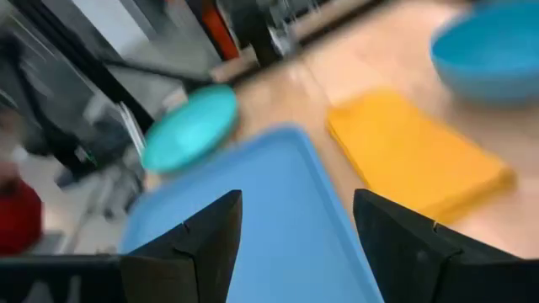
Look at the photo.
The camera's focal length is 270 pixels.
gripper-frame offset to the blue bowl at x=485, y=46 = 27.3 centimeters right, 6.3 centimeters up, 28.8 centimeters forward
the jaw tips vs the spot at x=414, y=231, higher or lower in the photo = higher
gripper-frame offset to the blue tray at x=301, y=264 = 2.4 centimeters right, 16.9 centimeters down, 14.6 centimeters forward
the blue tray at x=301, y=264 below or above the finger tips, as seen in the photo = below
